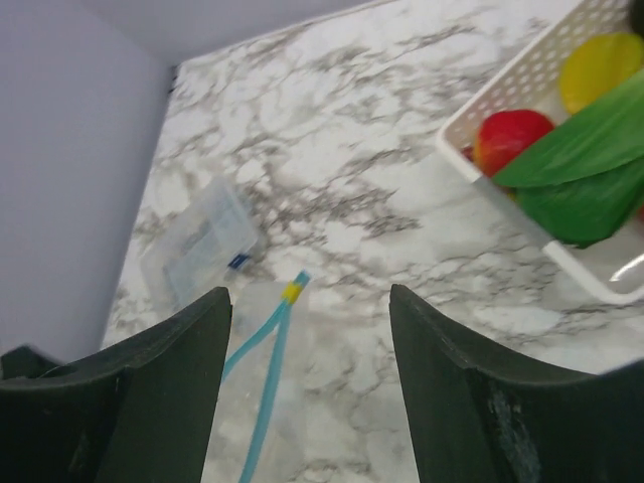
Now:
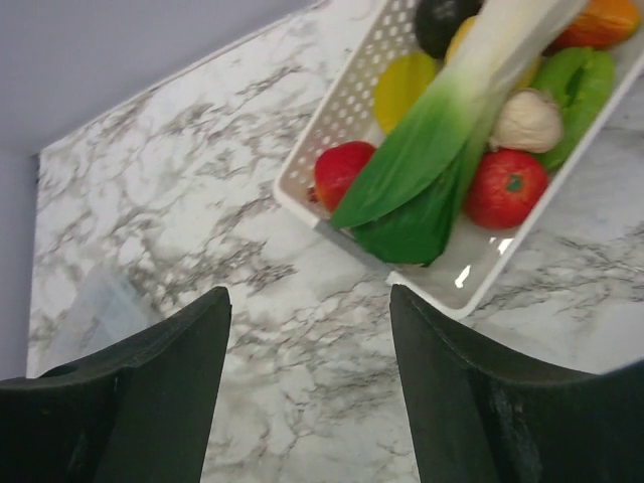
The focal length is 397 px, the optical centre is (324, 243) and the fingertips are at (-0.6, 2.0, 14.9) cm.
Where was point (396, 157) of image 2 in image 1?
[598, 127]
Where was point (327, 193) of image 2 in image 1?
[491, 153]
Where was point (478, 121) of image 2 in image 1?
out of view
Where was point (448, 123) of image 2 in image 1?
out of view
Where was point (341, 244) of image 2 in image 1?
[499, 204]
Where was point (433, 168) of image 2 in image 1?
[640, 144]
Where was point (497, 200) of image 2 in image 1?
out of view
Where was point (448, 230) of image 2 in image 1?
[626, 215]
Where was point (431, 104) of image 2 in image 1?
out of view
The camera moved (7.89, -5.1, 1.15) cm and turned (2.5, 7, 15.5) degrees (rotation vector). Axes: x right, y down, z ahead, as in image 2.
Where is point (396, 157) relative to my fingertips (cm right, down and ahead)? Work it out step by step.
In image 1: (598, 127)
Lens distortion: small
Corrected for the turn = (598, 127) rotated by (-2.5, -7, -15.5) degrees = (495, 95)
Disparity in x = 495 - 396 = 99 px
Pixels from centre = 495 - 324 = 171 px
Depth = (focal length * move right - pixels from centre * move ahead) / disparity = (397 * 7.89 - 171 * 1.15) / 99 = (3132.33 - 196.65) / 99 = 2935.68 / 99 = 29.7 cm
Right of the camera = (x - centre x) * depth / focal length = (396 - 324) * 29.7 / 397 = 5.4 cm
Down from the camera = (y - centre y) * depth / focal length = (157 - 243) * 29.7 / 397 = -6.4 cm
From the fingertips = (right, down, depth) - fingertips = (5.4, -6.4, 29.7) - (-0.6, 2.0, 14.9) = (6.0, -8.4, 14.8) cm
Would the fingertips close on that exact spot? no
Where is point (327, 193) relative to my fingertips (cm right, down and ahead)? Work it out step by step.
In image 1: (491, 153)
Lens distortion: small
Corrected for the turn = (491, 153) rotated by (-2.5, -7, -15.5) degrees = (410, 141)
Disparity in x = 410 - 327 = 83 px
Pixels from centre = 410 - 324 = 86 px
Depth = (focal length * move right - pixels from centre * move ahead) / disparity = (397 * 7.89 - 86 * 1.15) / 83 = (3132.33 - 98.9) / 83 = 3033.43 / 83 = 36.5 cm
Right of the camera = (x - centre x) * depth / focal length = (327 - 324) * 36.5 / 397 = 0.3 cm
Down from the camera = (y - centre y) * depth / focal length = (193 - 243) * 36.5 / 397 = -4.6 cm
From the fingertips = (right, down, depth) - fingertips = (0.3, -4.6, 36.5) - (-0.6, 2.0, 14.9) = (0.9, -6.6, 21.6) cm
Would the fingertips close on that exact spot? no
